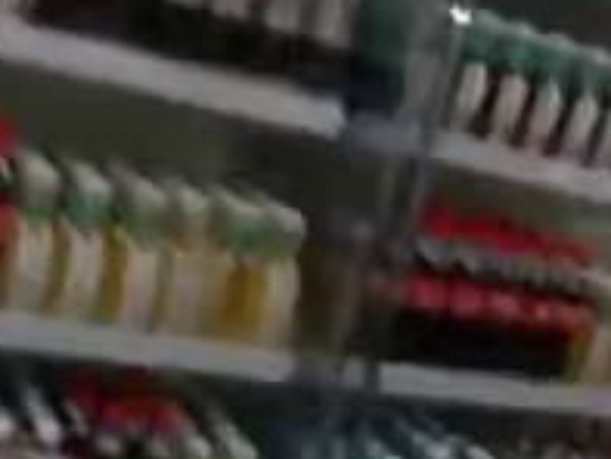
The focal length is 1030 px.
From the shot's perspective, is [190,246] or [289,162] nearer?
[190,246]

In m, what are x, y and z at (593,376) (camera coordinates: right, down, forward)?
(0.493, 0.255, 1.771)

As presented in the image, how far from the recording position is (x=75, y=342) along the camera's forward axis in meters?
1.316

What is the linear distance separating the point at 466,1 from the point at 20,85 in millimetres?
689

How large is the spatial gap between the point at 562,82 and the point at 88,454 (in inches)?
36.76

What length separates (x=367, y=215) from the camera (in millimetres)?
1406

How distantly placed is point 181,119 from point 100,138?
142 millimetres

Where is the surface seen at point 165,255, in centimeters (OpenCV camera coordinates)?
(-19.3, 3.7, 139.9)

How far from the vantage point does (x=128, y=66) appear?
130.1 cm

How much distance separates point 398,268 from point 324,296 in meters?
0.115

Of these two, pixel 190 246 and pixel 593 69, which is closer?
pixel 190 246

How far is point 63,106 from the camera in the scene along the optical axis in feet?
5.334

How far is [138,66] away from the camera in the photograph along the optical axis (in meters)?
1.305

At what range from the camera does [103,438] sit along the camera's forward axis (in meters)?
1.371

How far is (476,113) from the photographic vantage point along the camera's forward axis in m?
1.630

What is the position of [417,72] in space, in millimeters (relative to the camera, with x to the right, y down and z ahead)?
(144, -204, 1371)

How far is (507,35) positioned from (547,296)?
0.430m

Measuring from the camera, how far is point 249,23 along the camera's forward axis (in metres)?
1.412

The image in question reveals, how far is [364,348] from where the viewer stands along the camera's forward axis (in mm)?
1438

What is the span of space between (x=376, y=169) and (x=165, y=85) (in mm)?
305
